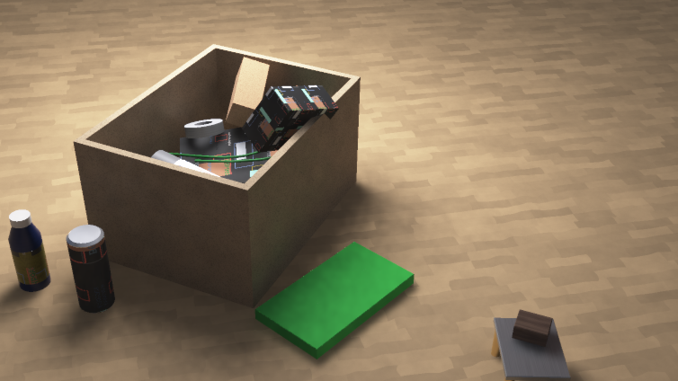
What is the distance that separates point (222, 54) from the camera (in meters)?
1.571

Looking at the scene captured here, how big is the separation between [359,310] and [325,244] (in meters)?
0.197

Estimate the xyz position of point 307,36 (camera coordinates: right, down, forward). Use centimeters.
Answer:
(-8.0, -39.6, 216.6)

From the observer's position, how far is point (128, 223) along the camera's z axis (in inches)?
52.07

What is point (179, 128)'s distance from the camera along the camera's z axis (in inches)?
60.00

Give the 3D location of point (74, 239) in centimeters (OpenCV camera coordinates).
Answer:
(-38.0, 7.0, 121.8)

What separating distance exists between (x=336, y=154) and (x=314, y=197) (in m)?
0.097

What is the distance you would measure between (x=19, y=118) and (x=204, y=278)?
0.715 m

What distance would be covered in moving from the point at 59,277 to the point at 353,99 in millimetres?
573

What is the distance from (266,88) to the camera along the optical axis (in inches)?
61.73

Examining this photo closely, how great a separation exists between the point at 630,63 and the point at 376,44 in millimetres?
636

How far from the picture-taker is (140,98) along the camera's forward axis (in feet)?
4.586

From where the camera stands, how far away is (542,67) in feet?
6.705

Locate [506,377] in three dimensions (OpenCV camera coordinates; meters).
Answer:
(0.223, 0.249, 1.111)

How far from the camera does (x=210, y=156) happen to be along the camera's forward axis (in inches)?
57.05

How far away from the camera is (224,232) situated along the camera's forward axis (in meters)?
1.242

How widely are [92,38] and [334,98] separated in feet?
3.161

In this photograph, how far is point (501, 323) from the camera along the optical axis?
119.6 cm
